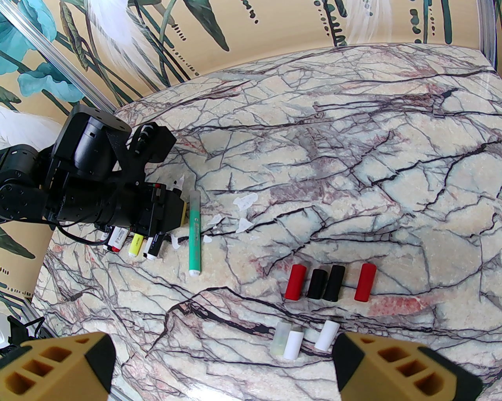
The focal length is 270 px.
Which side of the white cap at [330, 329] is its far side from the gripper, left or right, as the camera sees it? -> Right.
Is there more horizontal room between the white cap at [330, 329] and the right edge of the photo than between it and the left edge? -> No.
